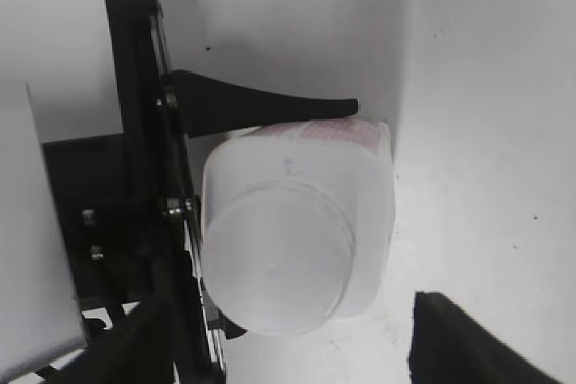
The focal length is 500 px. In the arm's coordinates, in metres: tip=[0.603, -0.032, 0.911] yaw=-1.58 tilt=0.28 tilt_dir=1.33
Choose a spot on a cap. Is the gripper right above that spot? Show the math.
Cap: pixel (280, 255)
Spot straight below the gripper: (297, 320)
Gap right in the image ≈ -0.005 m
Gap up in the image ≈ 0.017 m
Image right, in the arm's axes = (cos(yaw), sin(yaw)) = (cos(-1.58), sin(-1.58)) = (-0.009, -1.000)
Image up, in the arm's axes = (-sin(yaw), cos(yaw)) = (1.000, -0.009)
Move = gap right * image right + gap up * image up = -0.005 * (-0.009, -1.000) + 0.017 * (1.000, -0.009) = (0.017, 0.005) m
Goal = tip + move = (0.603, -0.032) + (0.017, 0.005) = (0.620, -0.027) m
Distance to move = sqrt(0.017^2 + 0.005^2) = 0.018 m
Lined up (within 0.02 m)? 0.018 < 0.02, so yes
